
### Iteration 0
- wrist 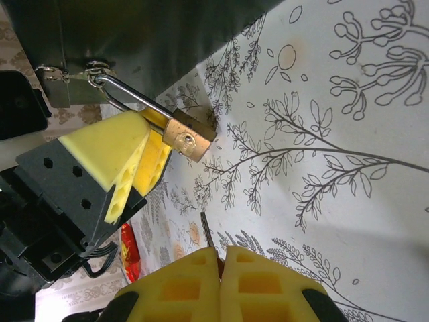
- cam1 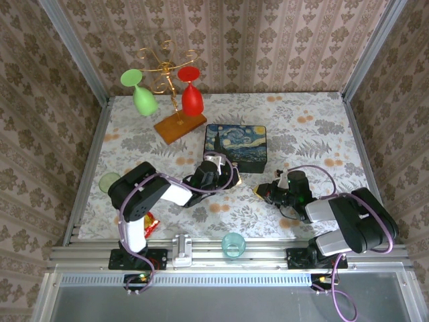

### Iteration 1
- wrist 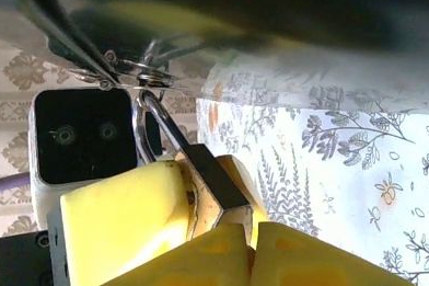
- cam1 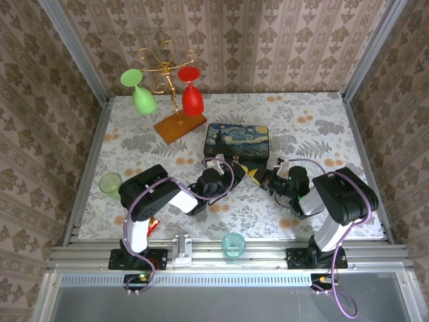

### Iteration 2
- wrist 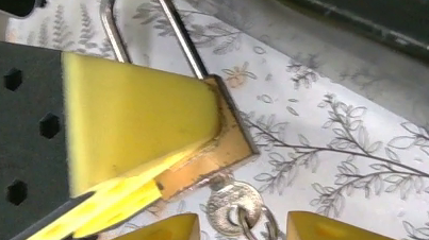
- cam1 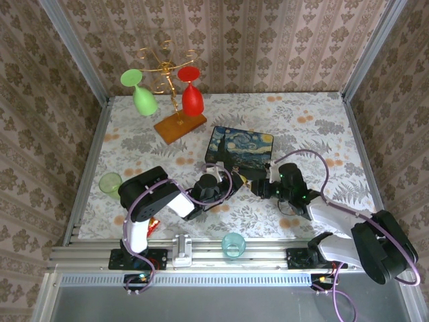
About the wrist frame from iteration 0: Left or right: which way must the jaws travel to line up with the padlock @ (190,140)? Left.
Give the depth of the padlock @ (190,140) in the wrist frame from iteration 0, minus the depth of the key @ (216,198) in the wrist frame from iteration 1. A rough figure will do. 2 inches.
